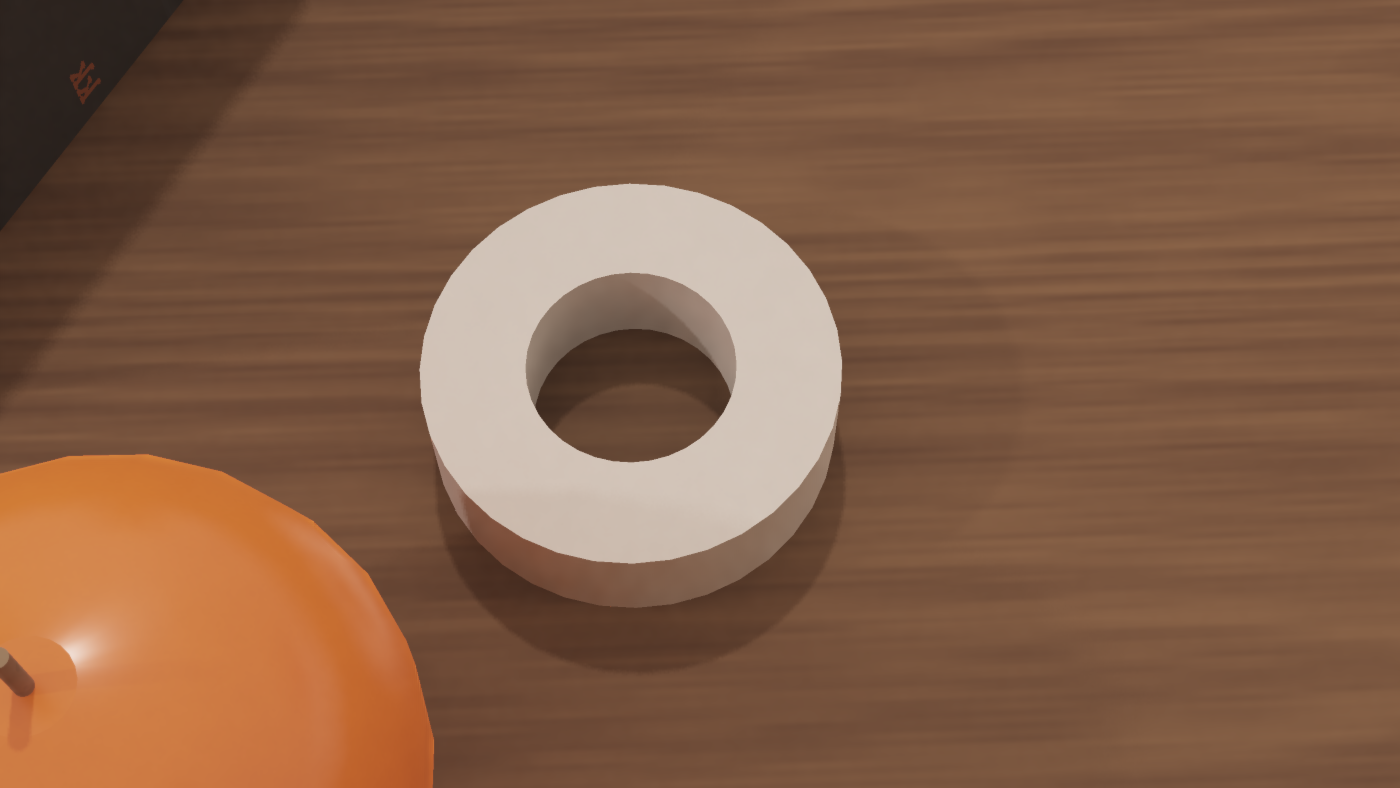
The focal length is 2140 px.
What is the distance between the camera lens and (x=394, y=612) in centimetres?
32.7

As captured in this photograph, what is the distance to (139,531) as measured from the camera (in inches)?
10.08

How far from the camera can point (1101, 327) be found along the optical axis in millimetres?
349

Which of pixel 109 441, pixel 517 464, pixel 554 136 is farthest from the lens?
pixel 554 136

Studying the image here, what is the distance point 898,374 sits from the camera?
1.132 ft

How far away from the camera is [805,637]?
32.6cm

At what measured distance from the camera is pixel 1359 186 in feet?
1.18

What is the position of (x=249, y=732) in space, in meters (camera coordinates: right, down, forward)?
(-0.052, 0.039, 0.247)

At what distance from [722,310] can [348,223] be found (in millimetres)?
70

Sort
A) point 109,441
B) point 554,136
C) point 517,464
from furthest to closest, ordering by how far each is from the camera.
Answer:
point 554,136, point 109,441, point 517,464

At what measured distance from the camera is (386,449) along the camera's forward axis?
0.34 m

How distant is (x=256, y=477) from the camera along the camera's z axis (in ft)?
1.11

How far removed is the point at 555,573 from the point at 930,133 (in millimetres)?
104

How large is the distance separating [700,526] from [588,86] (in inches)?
3.66

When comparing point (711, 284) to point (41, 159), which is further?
point (41, 159)

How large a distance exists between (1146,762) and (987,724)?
24 millimetres

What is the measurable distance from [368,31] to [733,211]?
0.08 meters

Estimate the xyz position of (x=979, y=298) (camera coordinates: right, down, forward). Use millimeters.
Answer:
(46, -16, 351)

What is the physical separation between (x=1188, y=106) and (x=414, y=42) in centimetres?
13.4

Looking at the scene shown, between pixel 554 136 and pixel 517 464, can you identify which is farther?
pixel 554 136

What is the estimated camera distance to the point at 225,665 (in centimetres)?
24.8

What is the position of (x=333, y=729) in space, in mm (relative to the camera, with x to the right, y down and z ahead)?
(-43, 40, 254)
